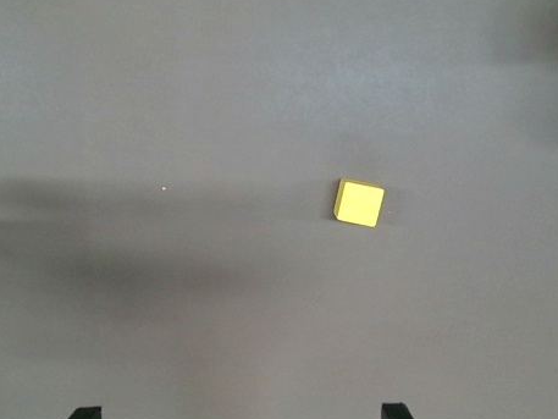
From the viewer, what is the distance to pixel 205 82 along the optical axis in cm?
61.8

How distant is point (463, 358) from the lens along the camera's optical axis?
0.678m

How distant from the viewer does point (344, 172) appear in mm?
636

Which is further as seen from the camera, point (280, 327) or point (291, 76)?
point (280, 327)

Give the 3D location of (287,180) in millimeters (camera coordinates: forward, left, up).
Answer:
(638, -11, 38)

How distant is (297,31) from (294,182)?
0.190 m

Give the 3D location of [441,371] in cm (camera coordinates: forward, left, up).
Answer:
(68.2, -23.9, -24.0)

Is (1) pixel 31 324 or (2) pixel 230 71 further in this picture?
(1) pixel 31 324

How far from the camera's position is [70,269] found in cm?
66.4

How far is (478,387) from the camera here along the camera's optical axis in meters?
0.686

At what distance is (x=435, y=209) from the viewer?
642 millimetres

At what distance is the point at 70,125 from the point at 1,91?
0.098 meters

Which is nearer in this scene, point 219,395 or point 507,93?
point 507,93

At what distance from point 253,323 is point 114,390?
0.242 metres

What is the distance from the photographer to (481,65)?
61.0 cm

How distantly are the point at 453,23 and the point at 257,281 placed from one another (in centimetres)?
41.9

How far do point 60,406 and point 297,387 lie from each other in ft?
1.205

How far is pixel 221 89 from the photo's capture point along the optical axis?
620 millimetres

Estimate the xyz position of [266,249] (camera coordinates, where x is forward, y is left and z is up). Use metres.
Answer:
(0.655, 0.017, -0.057)

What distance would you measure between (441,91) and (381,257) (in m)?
0.230

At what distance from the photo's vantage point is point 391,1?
599 millimetres
